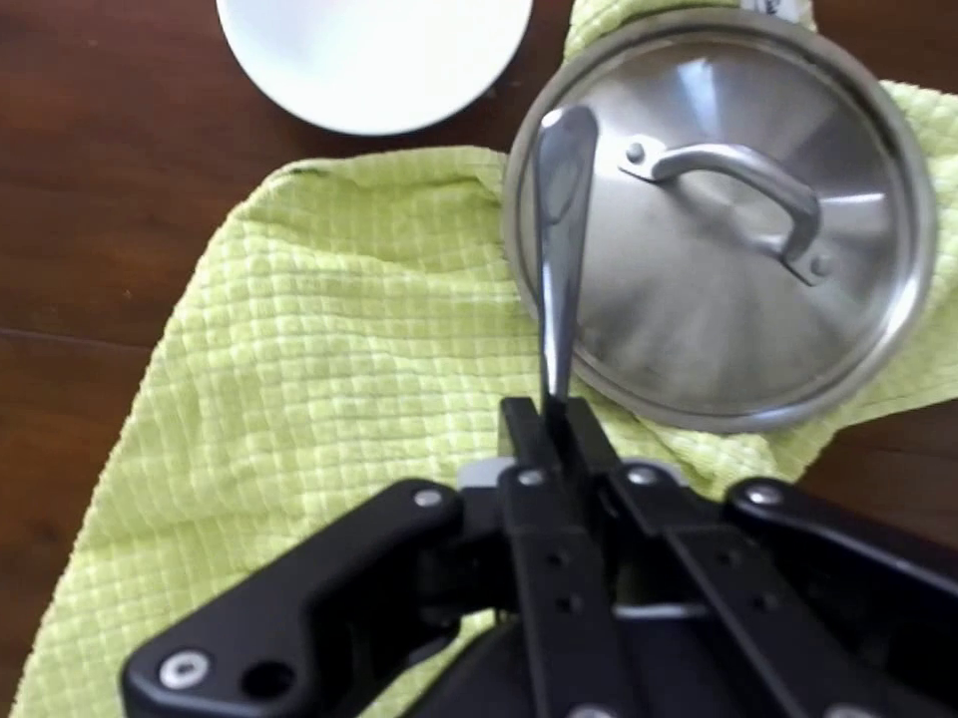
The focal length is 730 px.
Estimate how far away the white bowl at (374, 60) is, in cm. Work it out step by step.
True span ≈ 11.5 cm
Edges: (242, 68), (505, 68)
Span in pixels = 505 - 242 = 263 px
Depth = focal length × true span / span in pixels = 730 × 11.5 / 263 = 31.9 cm
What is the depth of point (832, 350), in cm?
32.5
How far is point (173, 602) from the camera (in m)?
0.32
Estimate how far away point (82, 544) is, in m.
0.33
